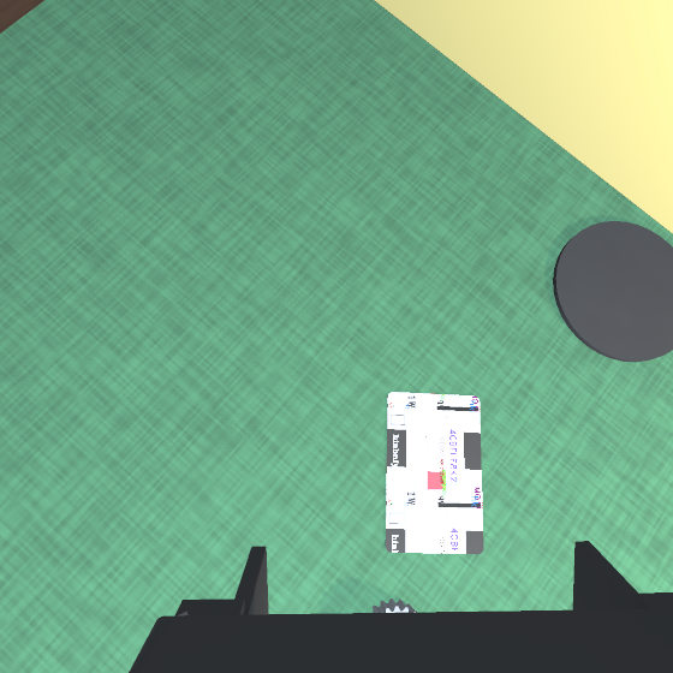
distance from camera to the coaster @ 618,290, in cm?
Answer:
About 32.1 centimeters from the camera.
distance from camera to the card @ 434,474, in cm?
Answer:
About 28.9 centimeters from the camera.
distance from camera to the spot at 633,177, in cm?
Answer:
About 58.1 centimeters from the camera.
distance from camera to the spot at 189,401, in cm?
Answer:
About 28.6 centimeters from the camera.
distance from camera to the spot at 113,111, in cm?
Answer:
About 32.1 centimeters from the camera.
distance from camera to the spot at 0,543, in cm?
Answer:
About 26.2 centimeters from the camera.
